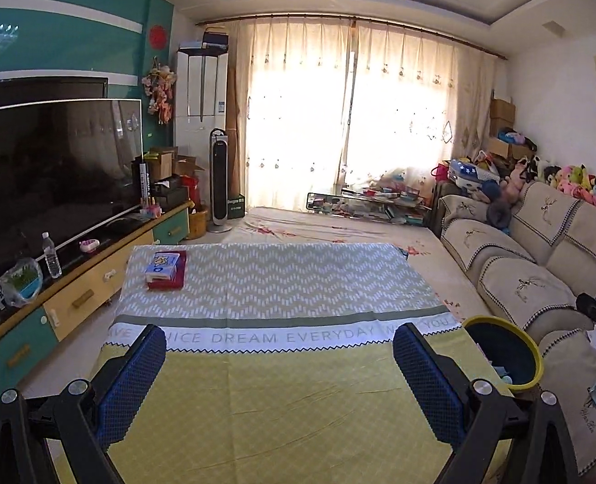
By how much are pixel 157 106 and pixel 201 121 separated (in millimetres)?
486

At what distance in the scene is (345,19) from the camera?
2.273 metres

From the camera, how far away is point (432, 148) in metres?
2.714

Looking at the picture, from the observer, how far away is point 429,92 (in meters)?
2.473

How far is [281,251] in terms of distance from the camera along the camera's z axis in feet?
2.062

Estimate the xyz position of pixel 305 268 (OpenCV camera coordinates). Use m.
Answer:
(0.016, 0.056, 0.597)

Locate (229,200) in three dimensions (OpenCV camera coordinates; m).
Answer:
(-0.710, -0.437, 2.834)

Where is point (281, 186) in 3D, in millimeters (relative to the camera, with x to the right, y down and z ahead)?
(-183, -620, 3074)

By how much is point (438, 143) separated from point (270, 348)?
305.9 cm

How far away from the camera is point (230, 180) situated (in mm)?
2866

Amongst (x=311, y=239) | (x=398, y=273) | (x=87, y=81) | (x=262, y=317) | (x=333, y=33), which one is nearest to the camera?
(x=262, y=317)

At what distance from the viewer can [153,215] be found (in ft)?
5.980

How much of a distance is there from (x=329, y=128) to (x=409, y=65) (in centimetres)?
117.3

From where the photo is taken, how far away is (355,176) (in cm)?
297.3

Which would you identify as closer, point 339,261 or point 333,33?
point 339,261

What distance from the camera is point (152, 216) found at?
5.953 feet

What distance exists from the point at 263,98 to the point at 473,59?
8.112 ft

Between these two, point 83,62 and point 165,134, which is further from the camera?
point 165,134

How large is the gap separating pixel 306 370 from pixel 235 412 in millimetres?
114

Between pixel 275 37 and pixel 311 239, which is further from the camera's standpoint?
pixel 275 37

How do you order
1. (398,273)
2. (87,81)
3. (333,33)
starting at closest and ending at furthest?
(398,273)
(87,81)
(333,33)

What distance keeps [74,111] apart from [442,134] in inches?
129.38

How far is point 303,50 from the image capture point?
8.159 ft
